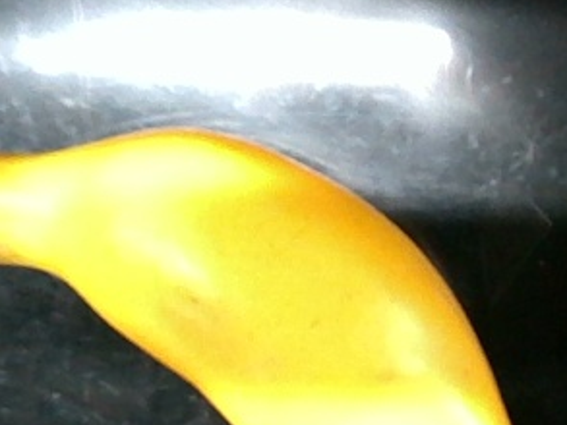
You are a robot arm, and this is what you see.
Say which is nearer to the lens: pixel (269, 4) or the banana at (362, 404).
The banana at (362, 404).

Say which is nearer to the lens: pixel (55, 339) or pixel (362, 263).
Pixel (362, 263).

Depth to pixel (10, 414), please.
Approximately 14.7cm.

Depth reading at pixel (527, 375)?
Approximately 13.4cm.

